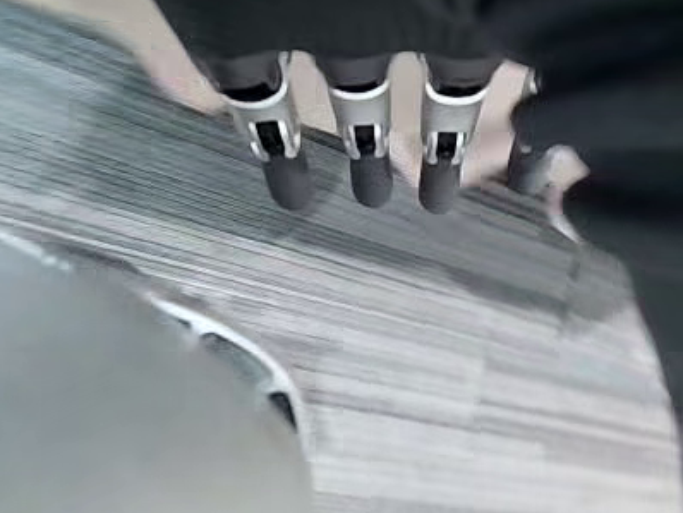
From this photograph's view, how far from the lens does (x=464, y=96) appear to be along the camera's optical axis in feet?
0.445

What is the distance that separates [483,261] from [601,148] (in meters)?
0.588

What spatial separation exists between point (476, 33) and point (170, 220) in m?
0.485

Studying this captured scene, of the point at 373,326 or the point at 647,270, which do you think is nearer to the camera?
the point at 647,270

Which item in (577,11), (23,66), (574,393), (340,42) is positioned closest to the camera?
(577,11)

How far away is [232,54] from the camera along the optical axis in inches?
4.06

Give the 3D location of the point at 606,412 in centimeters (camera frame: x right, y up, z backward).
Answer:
(36.6, -21.4, -69.9)

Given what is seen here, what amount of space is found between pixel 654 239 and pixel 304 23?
0.214 ft

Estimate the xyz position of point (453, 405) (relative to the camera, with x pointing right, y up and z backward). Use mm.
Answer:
(135, -177, -618)

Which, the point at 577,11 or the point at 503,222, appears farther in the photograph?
the point at 503,222

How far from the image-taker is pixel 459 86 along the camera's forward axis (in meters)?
0.131

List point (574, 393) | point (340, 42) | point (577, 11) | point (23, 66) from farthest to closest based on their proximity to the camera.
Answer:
point (574, 393) → point (23, 66) → point (340, 42) → point (577, 11)

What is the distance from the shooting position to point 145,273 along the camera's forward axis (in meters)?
0.522

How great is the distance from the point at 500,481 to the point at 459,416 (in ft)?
0.342

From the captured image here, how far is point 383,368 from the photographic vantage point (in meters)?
0.592

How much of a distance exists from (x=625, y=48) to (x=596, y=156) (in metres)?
0.015

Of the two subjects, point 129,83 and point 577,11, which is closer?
point 577,11

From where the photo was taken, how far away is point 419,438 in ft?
1.991

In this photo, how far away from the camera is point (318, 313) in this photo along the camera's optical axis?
0.570 m

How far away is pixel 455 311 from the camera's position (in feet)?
2.033

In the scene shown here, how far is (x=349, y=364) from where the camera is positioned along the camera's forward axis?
0.580m

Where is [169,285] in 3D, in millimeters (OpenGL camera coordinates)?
(-167, -28, -529)

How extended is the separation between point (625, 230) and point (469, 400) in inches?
23.41
